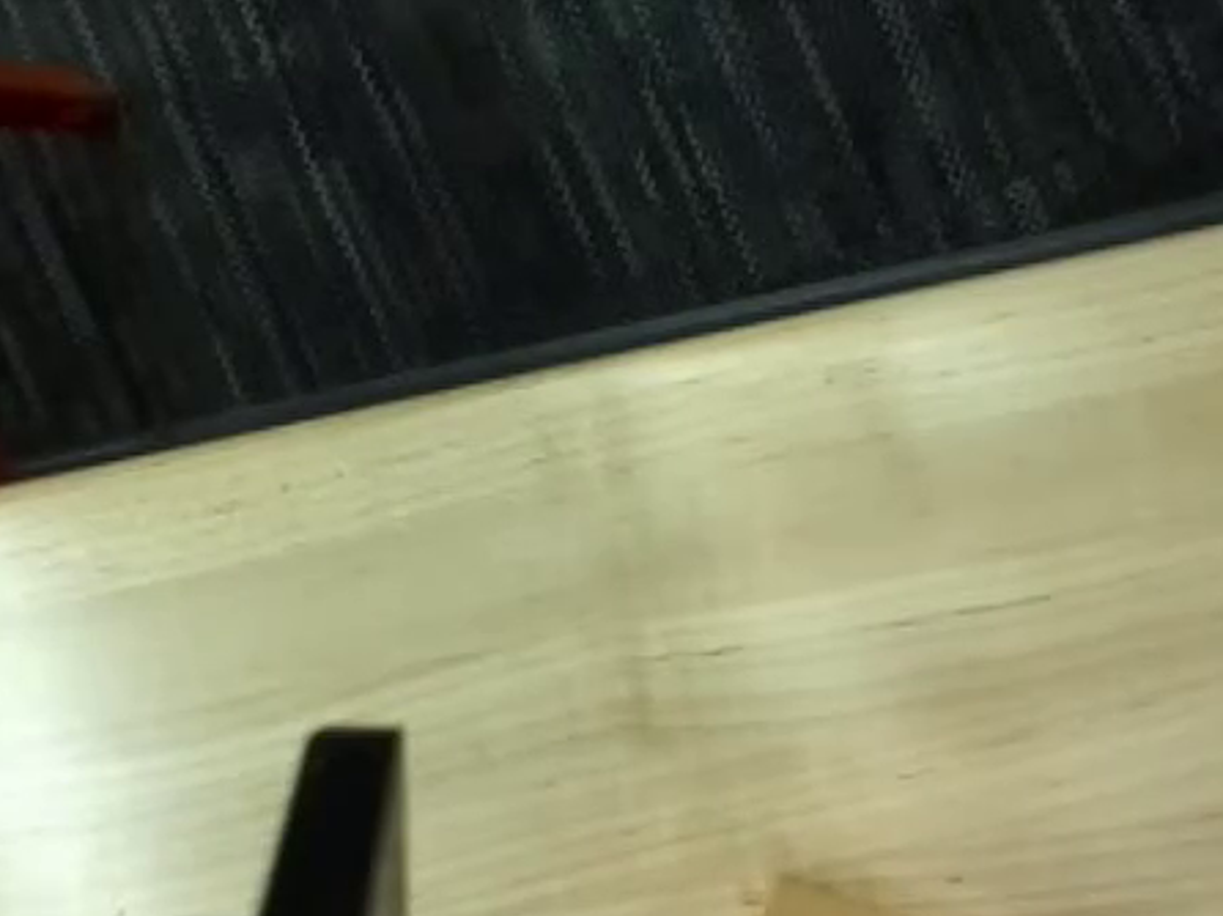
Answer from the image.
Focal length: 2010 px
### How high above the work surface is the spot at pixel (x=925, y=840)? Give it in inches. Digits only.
0.0

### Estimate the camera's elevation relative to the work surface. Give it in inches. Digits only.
15.0

